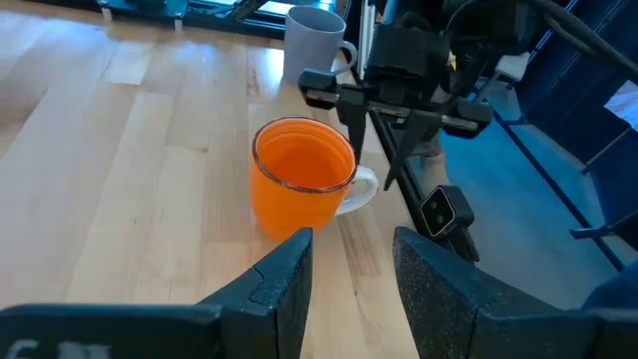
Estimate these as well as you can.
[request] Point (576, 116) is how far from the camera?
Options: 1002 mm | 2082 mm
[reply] 2082 mm
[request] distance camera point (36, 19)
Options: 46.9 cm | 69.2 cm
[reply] 46.9 cm
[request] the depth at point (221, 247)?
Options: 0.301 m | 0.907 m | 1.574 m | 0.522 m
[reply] 0.301 m
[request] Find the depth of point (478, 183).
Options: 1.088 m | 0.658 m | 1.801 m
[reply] 1.801 m
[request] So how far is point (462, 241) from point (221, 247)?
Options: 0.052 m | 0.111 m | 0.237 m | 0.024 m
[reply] 0.237 m
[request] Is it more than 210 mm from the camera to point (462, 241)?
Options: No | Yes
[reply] Yes
